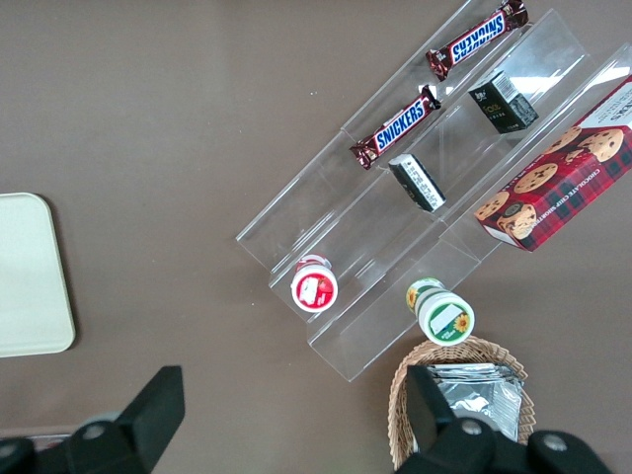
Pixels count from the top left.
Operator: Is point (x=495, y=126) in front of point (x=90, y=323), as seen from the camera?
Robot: yes
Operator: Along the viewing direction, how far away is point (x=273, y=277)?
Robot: around 60.8 cm
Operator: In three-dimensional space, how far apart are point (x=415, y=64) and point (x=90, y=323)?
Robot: around 63.2 cm
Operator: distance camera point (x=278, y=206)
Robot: around 59.7 cm
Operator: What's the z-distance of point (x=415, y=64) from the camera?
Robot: around 56.8 cm
